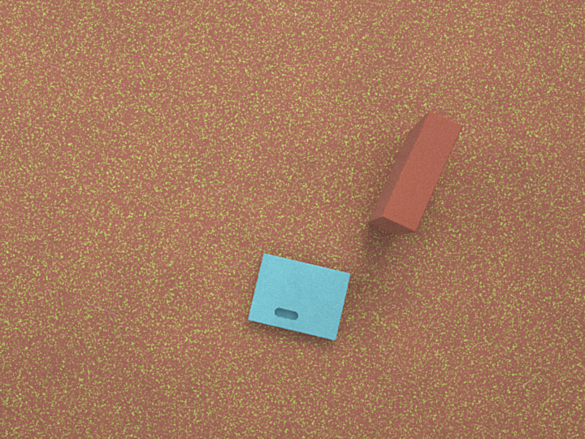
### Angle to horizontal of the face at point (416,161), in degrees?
~0°

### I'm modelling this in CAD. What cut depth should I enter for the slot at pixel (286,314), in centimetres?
~0.5 centimeters

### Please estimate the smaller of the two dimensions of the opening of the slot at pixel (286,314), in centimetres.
~0.8 centimeters

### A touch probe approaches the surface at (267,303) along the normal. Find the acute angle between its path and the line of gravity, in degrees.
~0°

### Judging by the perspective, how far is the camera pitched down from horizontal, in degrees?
~86°

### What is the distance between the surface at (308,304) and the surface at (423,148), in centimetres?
~17.0 centimeters

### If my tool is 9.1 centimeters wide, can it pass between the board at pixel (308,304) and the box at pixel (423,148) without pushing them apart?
nope

